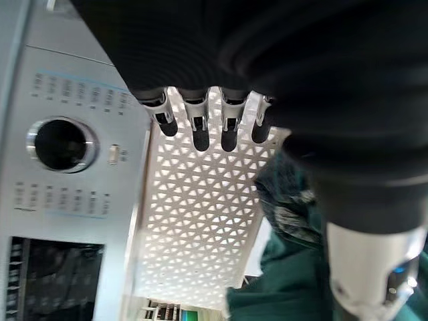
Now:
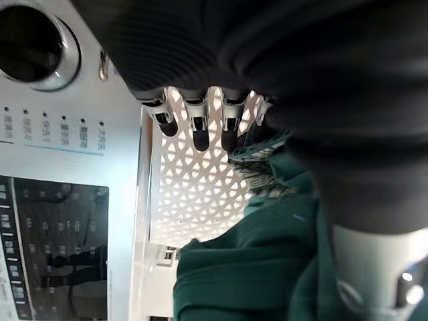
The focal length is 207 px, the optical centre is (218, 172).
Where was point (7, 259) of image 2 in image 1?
[7, 311]
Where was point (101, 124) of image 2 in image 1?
[107, 195]
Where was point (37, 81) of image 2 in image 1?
[66, 169]
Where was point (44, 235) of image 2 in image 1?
[44, 289]
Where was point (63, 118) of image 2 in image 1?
[78, 191]
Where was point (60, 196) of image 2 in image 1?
[64, 253]
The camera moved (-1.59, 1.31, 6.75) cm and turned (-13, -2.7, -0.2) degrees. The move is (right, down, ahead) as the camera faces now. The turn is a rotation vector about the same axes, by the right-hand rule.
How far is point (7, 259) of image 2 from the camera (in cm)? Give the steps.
Same point in image 1: (7, 311)
Lens distortion: too large to triangulate
Depth by eye ≈ 22.1 cm
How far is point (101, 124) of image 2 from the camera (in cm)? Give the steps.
Same point in image 1: (107, 195)
Lens distortion: small
Without the rotation = (107, 195) rotated by (13, 2.7, 0.2) degrees = (119, 147)
Shift in y = 147 - 124 = 23 px
Pixels from centre = 147 - 172 = -25 px
Depth = (focal length * move down - pixels from centre * move ahead) / shift = (207 * 1.31 - (-25) * 6.75) / 23 = (271.17 - (-168.75)) / 23 = 439.92 / 23 = 19.1 cm
